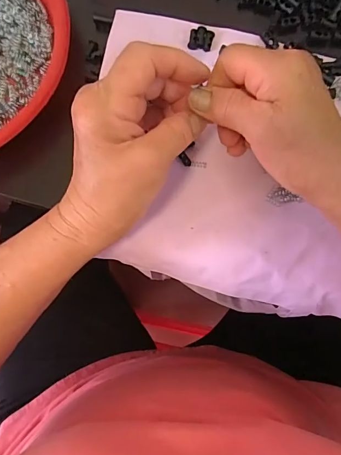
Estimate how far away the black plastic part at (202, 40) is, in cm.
31.6
